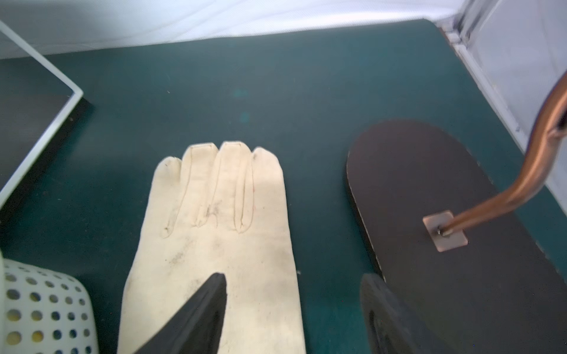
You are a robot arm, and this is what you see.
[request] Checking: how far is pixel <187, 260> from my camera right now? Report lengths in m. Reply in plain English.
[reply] Looks like 0.173 m.
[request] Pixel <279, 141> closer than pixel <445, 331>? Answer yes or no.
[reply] No
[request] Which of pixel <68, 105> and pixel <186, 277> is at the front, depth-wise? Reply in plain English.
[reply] It's pixel <186, 277>.
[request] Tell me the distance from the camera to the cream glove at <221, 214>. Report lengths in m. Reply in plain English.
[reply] Its depth is about 0.188 m.
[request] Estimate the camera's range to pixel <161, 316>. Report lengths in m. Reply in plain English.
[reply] Roughly 0.156 m.
